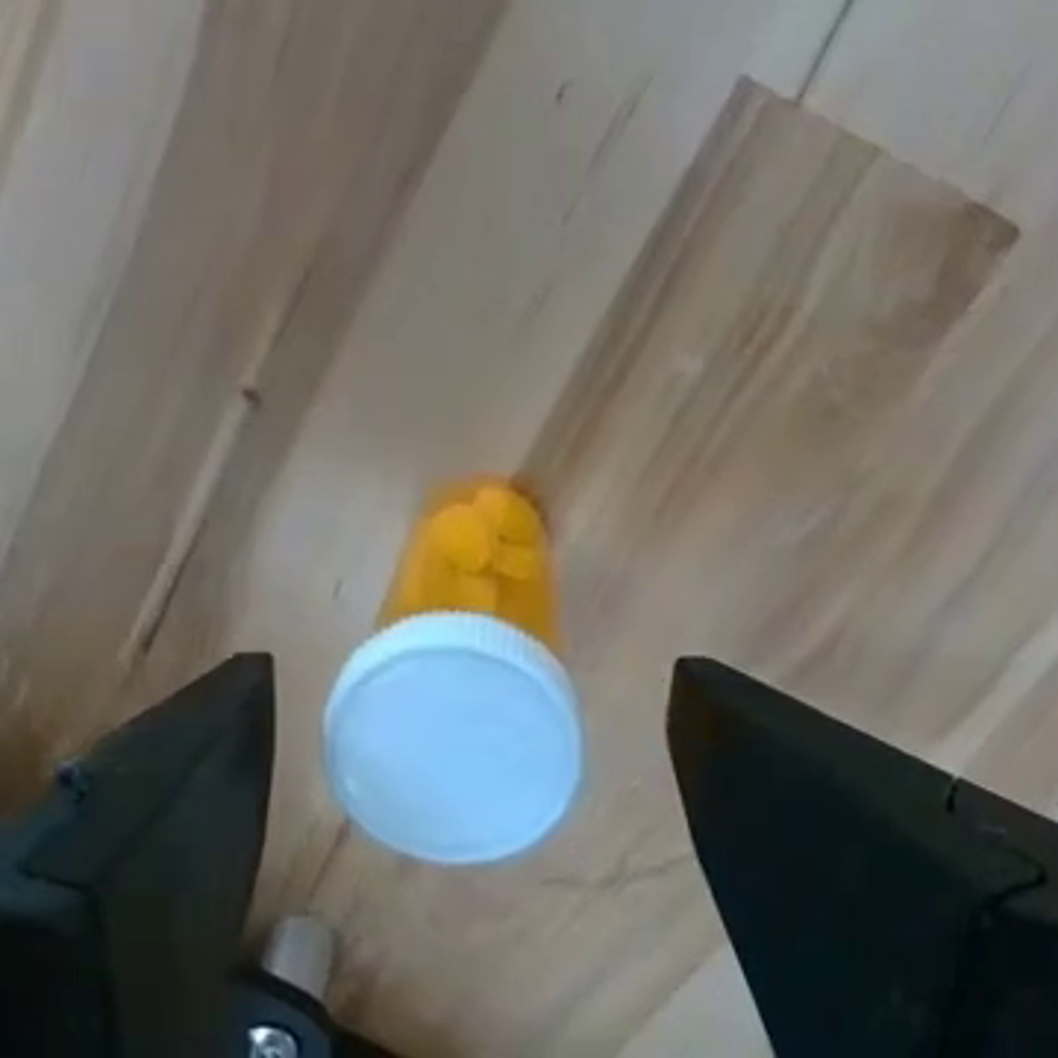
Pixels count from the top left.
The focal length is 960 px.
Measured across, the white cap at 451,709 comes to 30mm.
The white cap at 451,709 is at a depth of 109mm.
